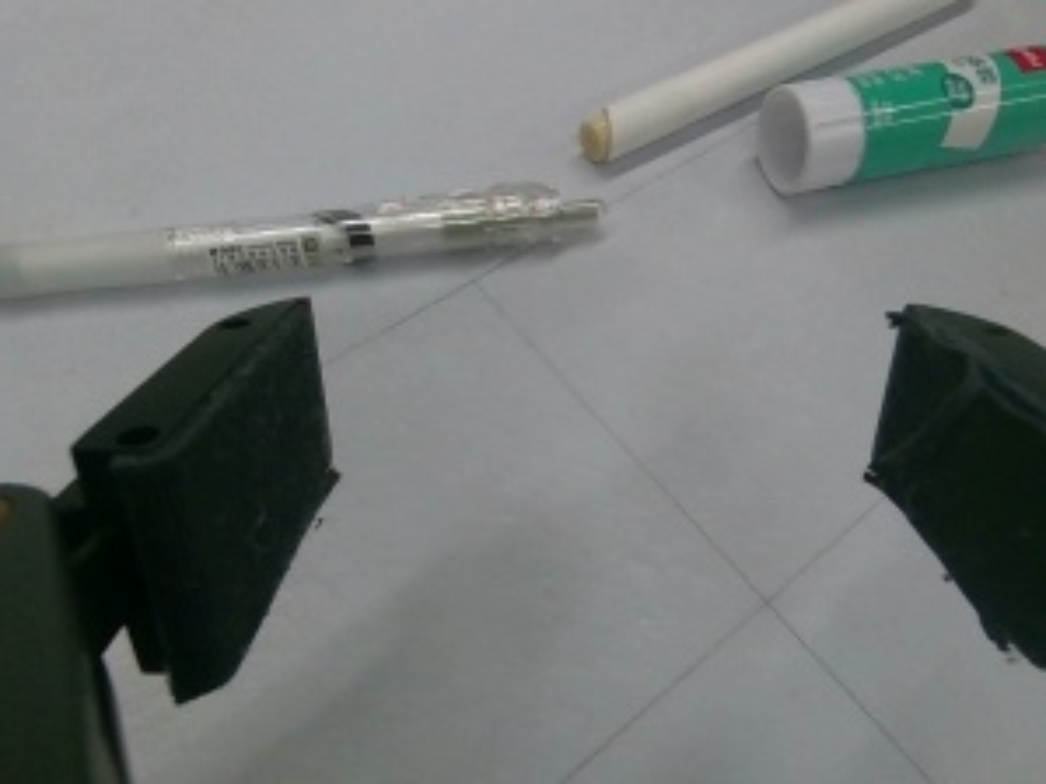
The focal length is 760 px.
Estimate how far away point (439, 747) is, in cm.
12.3
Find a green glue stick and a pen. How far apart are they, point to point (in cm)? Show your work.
Green glue stick: pixel (893, 120), depth ≈ 17.3 cm
Pen: pixel (512, 215), depth ≈ 17.3 cm
Gap in the image plane ≈ 9.0 cm
Depth gap = 17.3 - 17.3 = 0.0 cm
Total distance = sqrt(gap in the image plane^2 + depth gap^2) = sqrt(9.0^2 + 0.0^2) = 9.0 cm
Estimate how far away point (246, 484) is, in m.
0.085
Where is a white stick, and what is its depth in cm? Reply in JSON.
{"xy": [715, 85], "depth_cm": 19.5}
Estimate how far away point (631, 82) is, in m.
0.208
